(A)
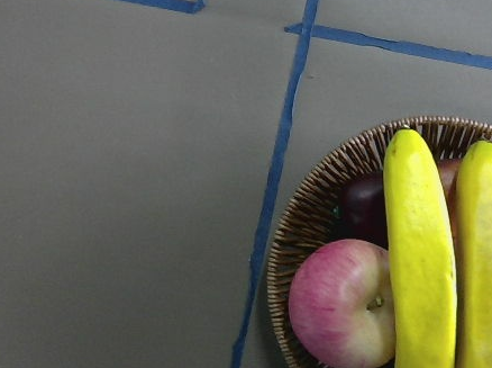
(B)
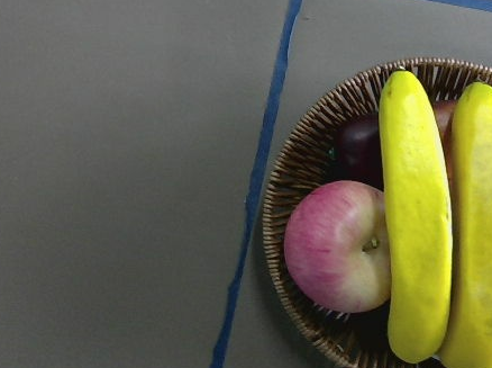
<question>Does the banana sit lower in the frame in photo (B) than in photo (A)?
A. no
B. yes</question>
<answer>A</answer>
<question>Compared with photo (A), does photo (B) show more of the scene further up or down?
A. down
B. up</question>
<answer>A</answer>
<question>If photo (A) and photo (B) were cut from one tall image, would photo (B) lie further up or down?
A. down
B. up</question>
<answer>A</answer>
